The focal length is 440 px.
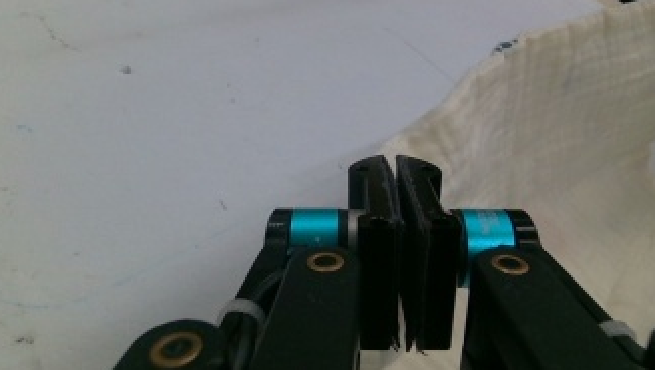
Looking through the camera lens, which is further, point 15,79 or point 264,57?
point 264,57

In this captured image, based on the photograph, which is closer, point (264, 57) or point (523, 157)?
point (523, 157)

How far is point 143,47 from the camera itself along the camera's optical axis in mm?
255

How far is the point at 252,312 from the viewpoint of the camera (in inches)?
2.72

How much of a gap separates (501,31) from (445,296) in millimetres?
371

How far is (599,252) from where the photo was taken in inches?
9.34

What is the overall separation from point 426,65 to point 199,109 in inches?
6.71

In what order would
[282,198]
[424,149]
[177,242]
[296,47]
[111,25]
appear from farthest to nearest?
1. [296,47]
2. [111,25]
3. [282,198]
4. [177,242]
5. [424,149]

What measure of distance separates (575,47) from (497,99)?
54 mm

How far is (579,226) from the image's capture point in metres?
0.24

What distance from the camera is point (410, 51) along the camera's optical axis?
324 mm

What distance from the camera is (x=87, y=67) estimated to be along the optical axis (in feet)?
0.77

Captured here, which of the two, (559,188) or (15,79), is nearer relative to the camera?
(15,79)

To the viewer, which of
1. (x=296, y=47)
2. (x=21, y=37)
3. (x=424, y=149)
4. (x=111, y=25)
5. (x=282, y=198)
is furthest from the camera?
(x=296, y=47)

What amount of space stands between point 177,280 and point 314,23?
0.21 meters

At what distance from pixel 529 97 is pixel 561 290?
15.4cm

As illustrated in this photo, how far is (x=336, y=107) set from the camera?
26.2 cm

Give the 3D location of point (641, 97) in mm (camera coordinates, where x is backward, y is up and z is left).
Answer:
(-233, 49, -176)

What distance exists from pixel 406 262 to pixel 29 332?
0.453 ft

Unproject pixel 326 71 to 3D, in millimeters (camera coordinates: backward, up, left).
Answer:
(-283, 74, 0)

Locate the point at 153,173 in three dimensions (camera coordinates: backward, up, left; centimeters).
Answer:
(-20.3, 0.5, 7.9)

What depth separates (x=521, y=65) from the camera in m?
0.18

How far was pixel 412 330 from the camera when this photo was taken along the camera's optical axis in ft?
0.28
